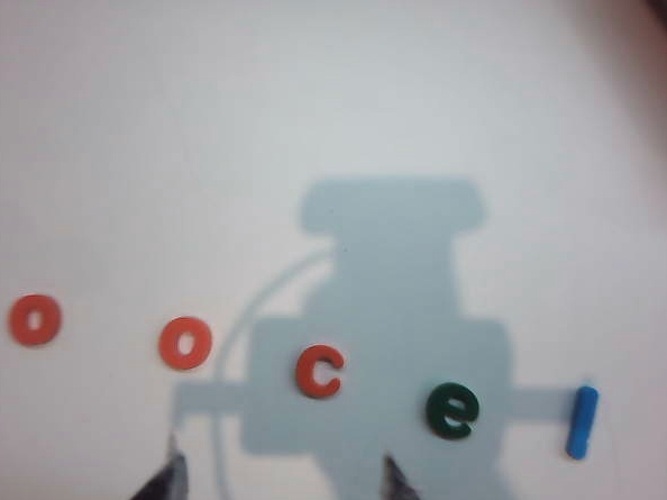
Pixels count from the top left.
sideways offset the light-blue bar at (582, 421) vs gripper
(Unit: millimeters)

Right by 119 millimeters

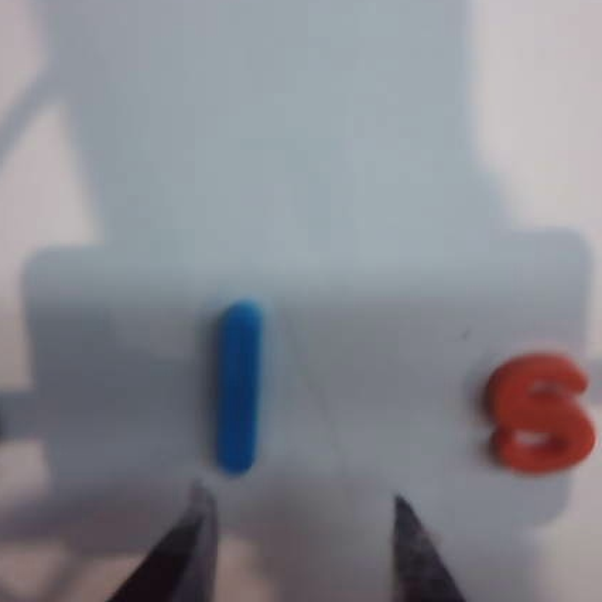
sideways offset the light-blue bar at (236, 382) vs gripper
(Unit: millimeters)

Left by 15 millimeters

